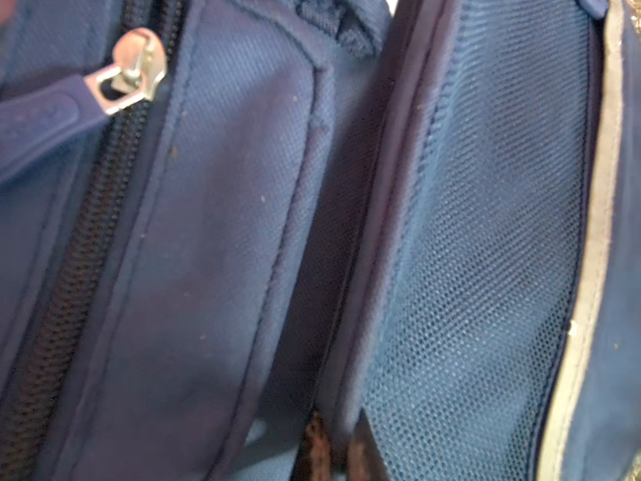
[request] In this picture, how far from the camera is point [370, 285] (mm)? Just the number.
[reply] 84
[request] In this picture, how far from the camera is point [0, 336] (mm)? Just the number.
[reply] 77
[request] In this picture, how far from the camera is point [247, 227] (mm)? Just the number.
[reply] 85
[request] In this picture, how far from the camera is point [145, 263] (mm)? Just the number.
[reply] 81
